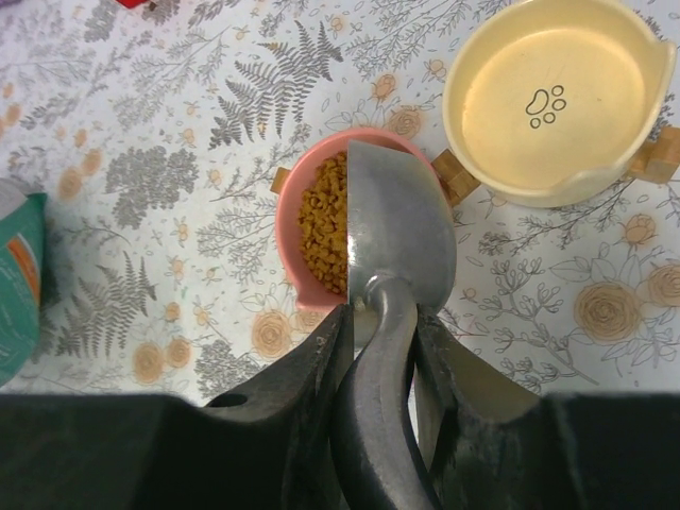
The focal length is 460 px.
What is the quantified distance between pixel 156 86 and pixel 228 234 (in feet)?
0.65

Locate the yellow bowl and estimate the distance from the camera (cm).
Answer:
[551,101], 28.7 cm

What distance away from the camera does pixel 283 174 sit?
1.171 feet

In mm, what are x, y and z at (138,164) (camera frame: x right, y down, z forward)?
(-209, -95, 504)

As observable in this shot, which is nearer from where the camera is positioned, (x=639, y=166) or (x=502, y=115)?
(x=639, y=166)

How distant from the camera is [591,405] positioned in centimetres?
3.1

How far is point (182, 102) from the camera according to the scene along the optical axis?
19.09 inches

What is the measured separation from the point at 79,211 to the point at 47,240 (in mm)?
59

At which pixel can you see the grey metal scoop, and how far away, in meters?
(398, 227), 0.153 meters

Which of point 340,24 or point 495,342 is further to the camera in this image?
point 340,24

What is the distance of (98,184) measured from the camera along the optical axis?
1.739 ft

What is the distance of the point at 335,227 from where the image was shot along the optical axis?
1.064ft

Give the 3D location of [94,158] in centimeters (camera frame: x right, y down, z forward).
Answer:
(-27.2, -10.7, 53.8)

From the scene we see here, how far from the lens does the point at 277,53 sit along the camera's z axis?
434mm

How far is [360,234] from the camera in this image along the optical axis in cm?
15.0

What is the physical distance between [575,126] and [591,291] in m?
0.11

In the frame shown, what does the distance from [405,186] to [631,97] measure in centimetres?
20.1

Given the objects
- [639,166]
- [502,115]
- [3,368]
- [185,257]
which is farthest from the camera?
[185,257]

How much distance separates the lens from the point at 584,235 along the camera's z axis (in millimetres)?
292

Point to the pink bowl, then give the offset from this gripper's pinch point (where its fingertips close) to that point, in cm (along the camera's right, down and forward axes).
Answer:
[295, 239], offset (-4.6, -3.1, 20.0)
